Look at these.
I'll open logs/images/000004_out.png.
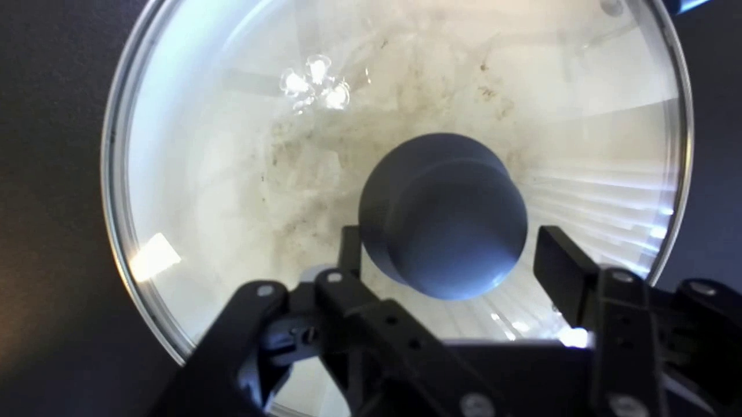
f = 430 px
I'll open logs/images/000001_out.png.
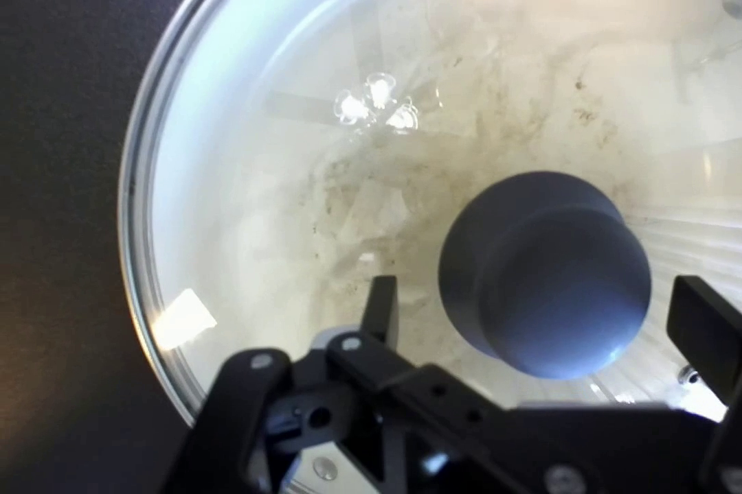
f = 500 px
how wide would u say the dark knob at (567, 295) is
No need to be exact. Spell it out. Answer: Six centimetres.
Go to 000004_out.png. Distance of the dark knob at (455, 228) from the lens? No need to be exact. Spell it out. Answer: Fifteen centimetres.
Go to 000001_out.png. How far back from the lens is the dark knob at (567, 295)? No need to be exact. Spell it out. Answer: Fourteen centimetres.
